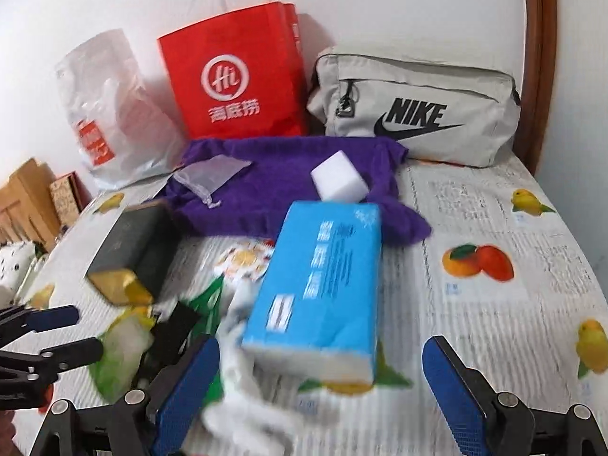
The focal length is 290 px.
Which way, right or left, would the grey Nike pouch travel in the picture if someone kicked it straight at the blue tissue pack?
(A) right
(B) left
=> (B)
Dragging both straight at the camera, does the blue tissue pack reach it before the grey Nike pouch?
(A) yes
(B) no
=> (A)
